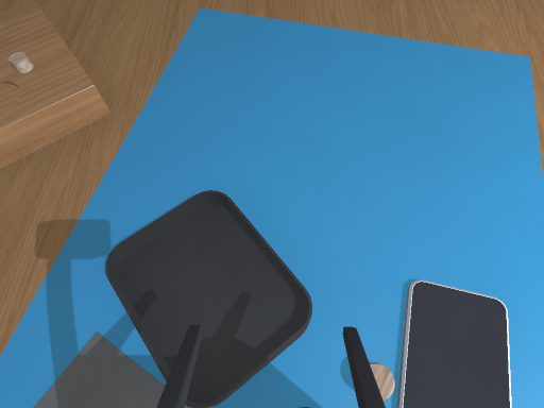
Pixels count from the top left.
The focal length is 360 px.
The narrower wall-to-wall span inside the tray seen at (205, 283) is 103mm.
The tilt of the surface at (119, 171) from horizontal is 0 degrees.
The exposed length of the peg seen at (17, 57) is 12mm.
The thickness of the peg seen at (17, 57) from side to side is 15mm.
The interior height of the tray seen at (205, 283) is 20mm.
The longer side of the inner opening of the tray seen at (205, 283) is 129mm.
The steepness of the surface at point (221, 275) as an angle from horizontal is 0 degrees.
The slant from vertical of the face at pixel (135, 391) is 90 degrees.
